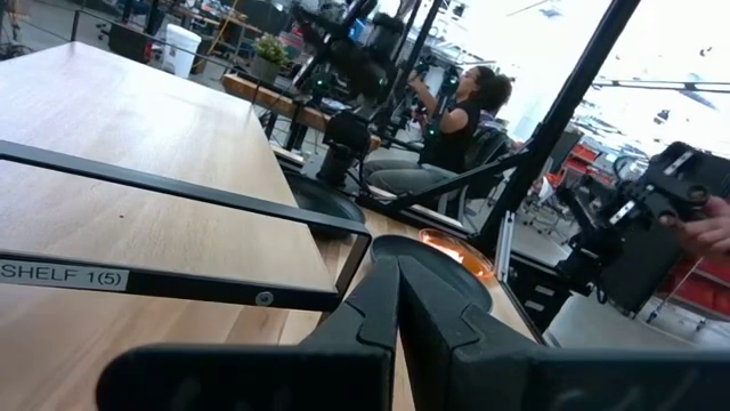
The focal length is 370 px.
Suppose you drive the end effector forward by 2 cm. Would you still come up short of the printed number label near 29,273? Answer in JSON.
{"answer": false}
Give me the side offset to the printed number label near 29,273, measured from the fingertips. [cm] A rough figure will do. Answer in JSON. Count right as positive.
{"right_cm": -12}
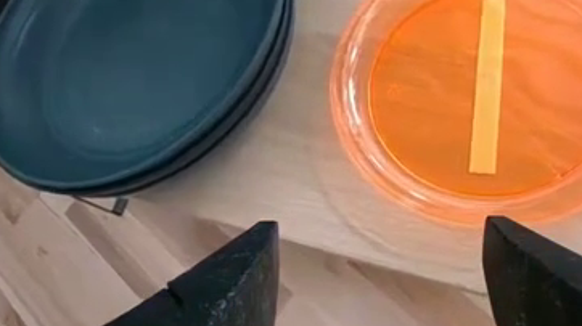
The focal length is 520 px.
Suppose you drive the end effector forward by 30 cm. Would you still come up short of the orange plate near 504,76? Answer in JSON.
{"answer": false}
Give me the side offset to the orange plate near 504,76, measured from the fingertips. [cm] A rough figure will do. Answer in JSON. Positive means right.
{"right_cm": 7}
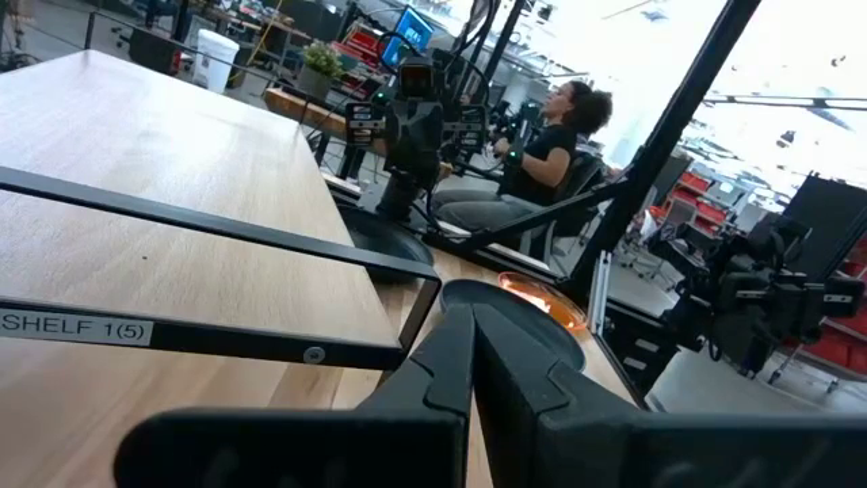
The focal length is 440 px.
Give me the side offset to the printed number label near 25,324, measured from the fingertips. [cm] A rough figure will do. Answer in JSON. Count right as positive.
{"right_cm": -12}
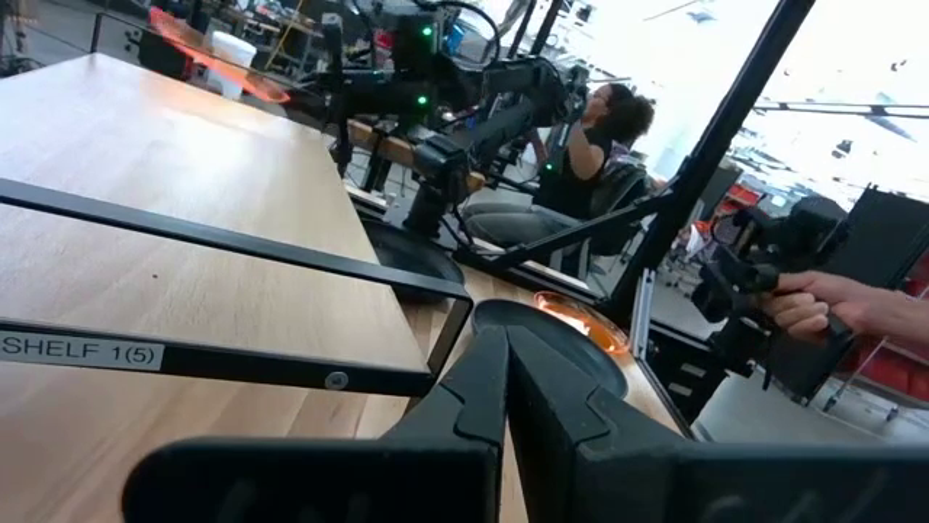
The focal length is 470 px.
Give me the side offset to the printed number label near 26,347, measured from the fingertips. [cm] A rough figure will do. Answer in JSON. Count right as positive.
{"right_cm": -12}
